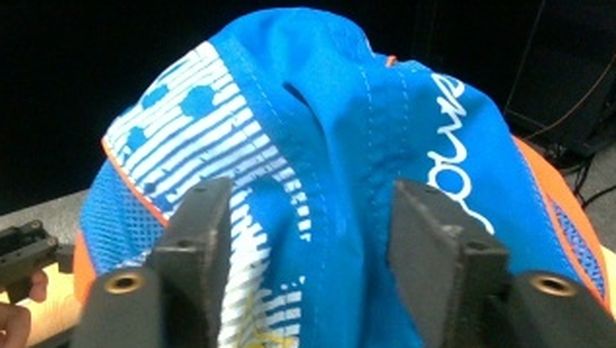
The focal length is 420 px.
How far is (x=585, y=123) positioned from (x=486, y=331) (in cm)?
157.9

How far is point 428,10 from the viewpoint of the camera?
1360 mm

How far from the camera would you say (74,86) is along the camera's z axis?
3.386 feet

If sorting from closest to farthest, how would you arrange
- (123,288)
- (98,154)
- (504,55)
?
(123,288)
(98,154)
(504,55)

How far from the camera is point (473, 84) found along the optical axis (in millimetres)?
1492

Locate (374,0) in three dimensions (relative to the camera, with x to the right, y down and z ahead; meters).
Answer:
(0.197, -0.526, 1.335)

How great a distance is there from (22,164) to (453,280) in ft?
4.206

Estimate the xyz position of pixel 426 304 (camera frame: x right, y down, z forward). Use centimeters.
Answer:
(2.3, 2.6, 8.4)

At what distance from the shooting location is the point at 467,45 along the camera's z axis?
4.719 feet

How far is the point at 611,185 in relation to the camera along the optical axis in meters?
1.479

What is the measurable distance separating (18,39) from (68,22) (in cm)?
11.8

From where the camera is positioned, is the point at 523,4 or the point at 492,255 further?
the point at 523,4

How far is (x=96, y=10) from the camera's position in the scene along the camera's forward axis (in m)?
0.962

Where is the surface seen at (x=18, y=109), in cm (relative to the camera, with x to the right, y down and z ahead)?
(-72.0, -16.1, 99.2)

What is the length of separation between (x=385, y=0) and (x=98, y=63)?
2.844 feet

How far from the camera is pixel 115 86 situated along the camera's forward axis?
108.7 cm

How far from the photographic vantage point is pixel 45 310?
38.2 cm

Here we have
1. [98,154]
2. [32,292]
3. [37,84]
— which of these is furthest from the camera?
[98,154]

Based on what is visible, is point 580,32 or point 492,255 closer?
point 492,255

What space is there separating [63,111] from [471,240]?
1195 millimetres

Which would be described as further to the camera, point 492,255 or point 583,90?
point 583,90

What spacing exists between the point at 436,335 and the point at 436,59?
1.500 metres

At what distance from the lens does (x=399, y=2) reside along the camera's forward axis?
1.385m
